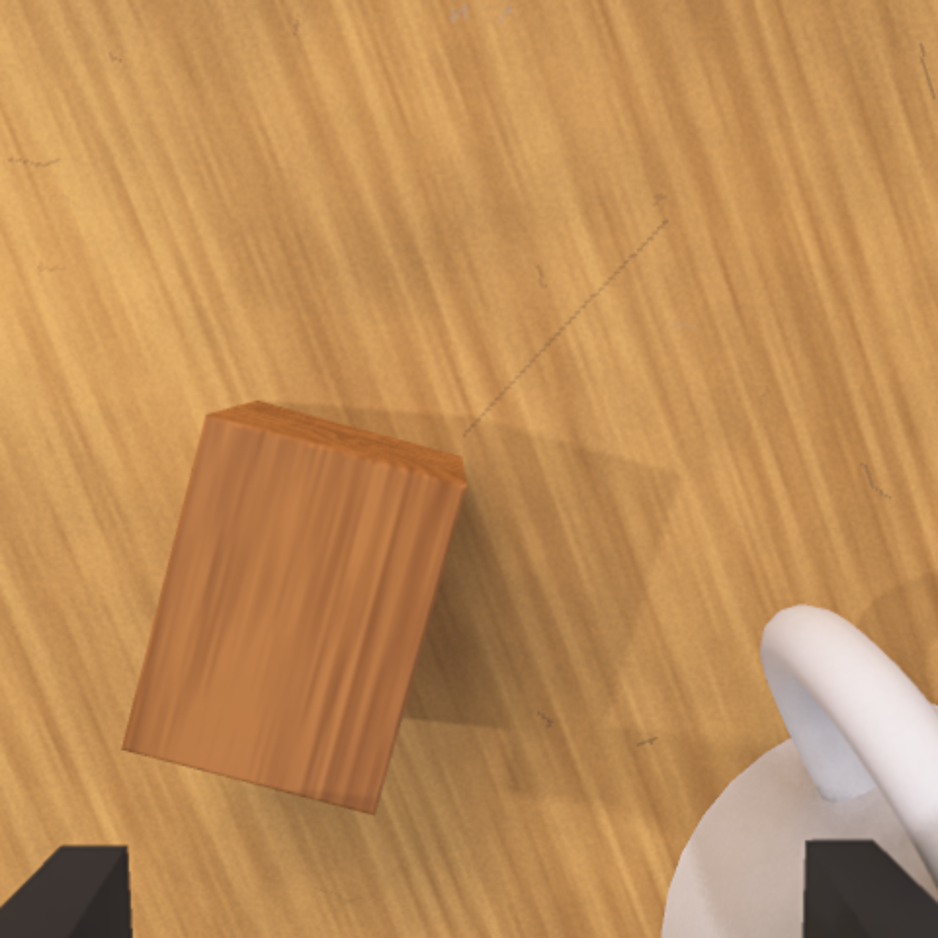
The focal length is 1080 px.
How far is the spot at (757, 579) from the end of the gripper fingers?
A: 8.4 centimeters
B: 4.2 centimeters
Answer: A: 8.4 centimeters
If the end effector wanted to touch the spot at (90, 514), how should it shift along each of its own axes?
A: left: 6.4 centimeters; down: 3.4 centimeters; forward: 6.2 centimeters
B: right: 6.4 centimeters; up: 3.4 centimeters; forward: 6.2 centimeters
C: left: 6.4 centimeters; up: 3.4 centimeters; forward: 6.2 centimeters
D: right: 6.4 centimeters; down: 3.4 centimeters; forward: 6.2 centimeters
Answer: C: left: 6.4 centimeters; up: 3.4 centimeters; forward: 6.2 centimeters
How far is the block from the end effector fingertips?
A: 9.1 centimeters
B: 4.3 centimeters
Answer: B: 4.3 centimeters
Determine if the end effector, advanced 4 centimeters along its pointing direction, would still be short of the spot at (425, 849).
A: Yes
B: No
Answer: A: Yes
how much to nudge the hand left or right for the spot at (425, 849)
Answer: Left: 0.7 centimeters.
